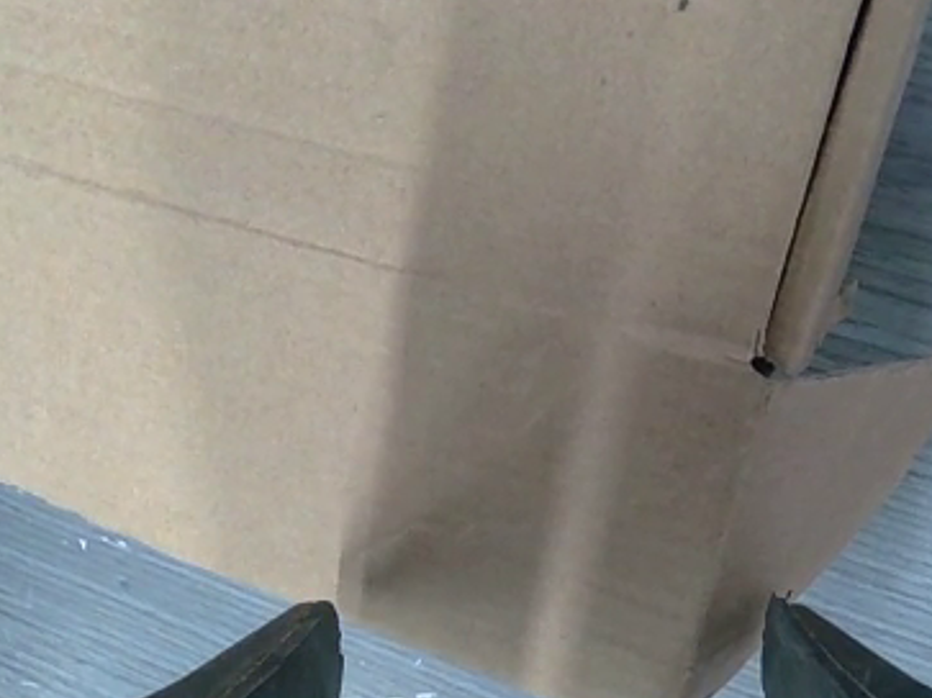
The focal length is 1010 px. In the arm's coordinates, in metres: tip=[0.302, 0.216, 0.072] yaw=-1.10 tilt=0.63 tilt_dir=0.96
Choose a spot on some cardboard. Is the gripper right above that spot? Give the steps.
Cardboard: at (327, 227)
Going straight down, the gripper lands at: (541, 617)
Error right in the image ≈ -0.025 m
Error up in the image ≈ 0.057 m
Image right, in the arm's axes = (cos(yaw), sin(yaw)) = (cos(-1.10), sin(-1.10)) = (0.454, -0.891)
Image up, in the arm's axes = (-sin(yaw), cos(yaw)) = (0.891, 0.454)
Move = error right × image right + error up × image up = -0.025 × (0.454, -0.891) + 0.057 × (0.891, 0.454) = (0.039, 0.048) m
New position = tip + move = (0.302, 0.216) + (0.039, 0.048) = (0.341, 0.264) m
Distance to move = √(0.039² + 0.048²) = 0.062 m
Lined up (within 0.02 m)? 0.062 ≥ 0.02, so no
